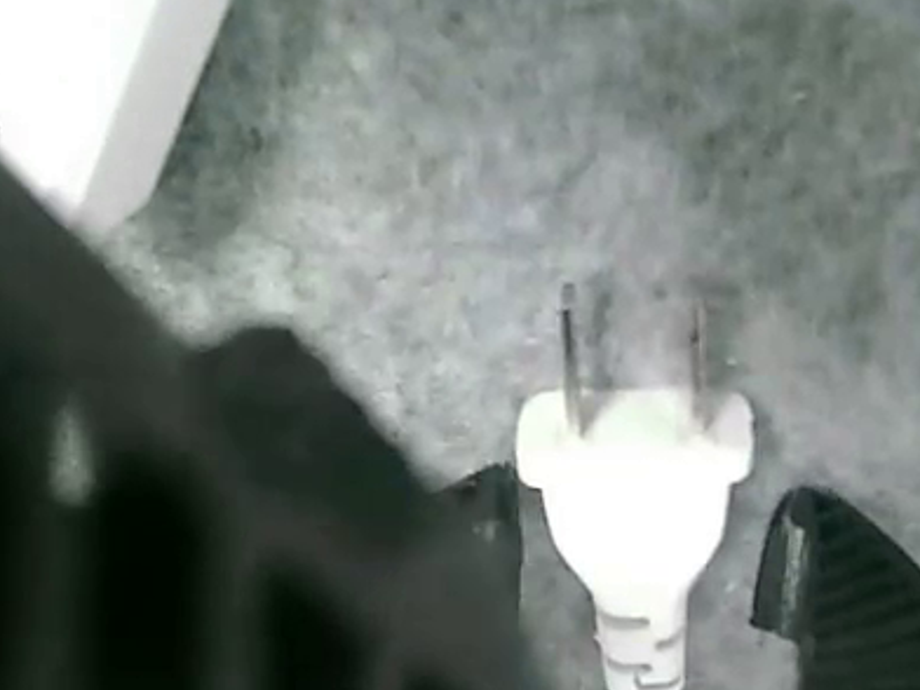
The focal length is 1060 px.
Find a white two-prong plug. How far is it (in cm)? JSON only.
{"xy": [632, 468], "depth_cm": 11.8}
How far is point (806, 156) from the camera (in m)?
0.108
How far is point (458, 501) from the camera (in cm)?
11.9
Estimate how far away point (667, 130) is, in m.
0.108
